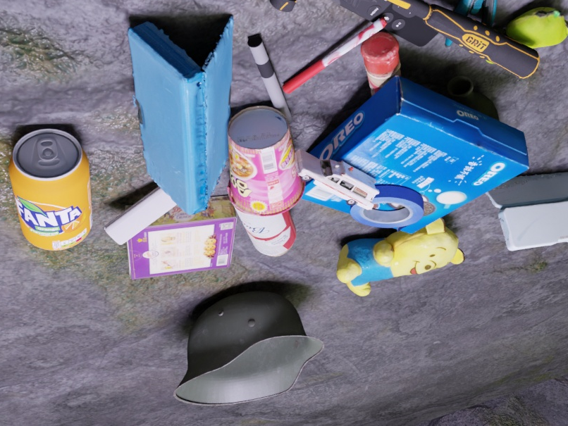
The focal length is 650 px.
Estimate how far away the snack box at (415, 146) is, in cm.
81.6
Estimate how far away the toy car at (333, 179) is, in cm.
76.1
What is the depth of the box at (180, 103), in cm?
70.1
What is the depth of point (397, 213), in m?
0.828
